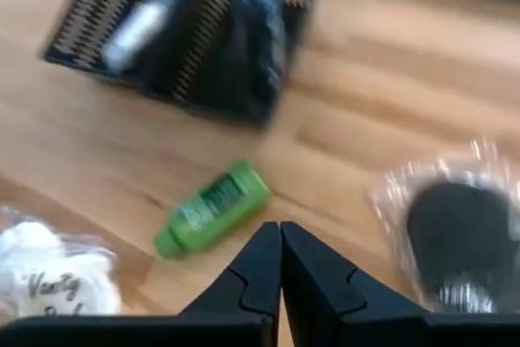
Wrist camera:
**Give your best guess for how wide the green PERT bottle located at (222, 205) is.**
Just about 3.5 cm.

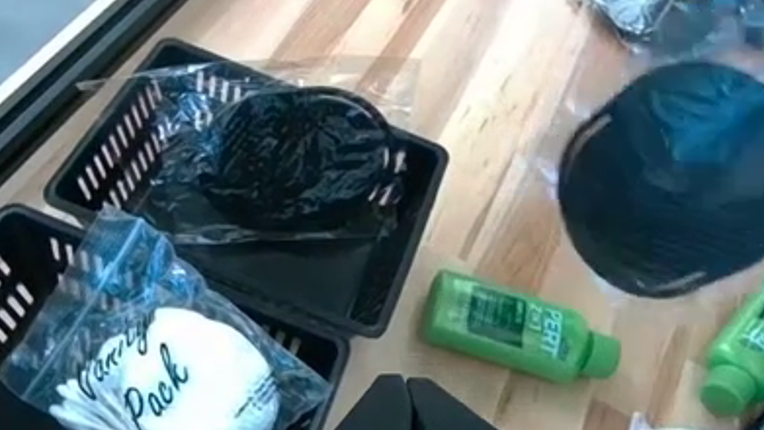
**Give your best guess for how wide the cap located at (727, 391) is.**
Just about 2.3 cm.

